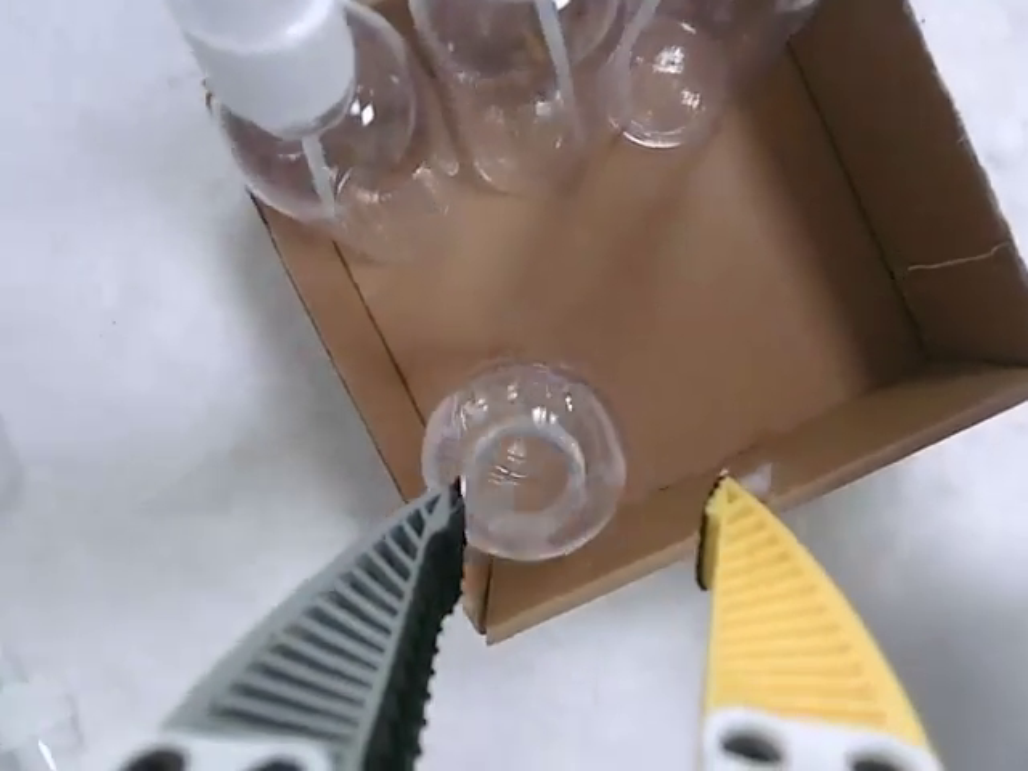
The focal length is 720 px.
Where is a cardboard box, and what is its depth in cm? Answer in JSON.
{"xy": [794, 304], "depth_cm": 22.7}
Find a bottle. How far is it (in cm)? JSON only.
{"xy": [326, 111], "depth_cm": 12.9}
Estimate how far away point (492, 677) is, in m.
0.229
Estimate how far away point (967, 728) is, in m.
0.227
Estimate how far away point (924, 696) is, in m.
0.228
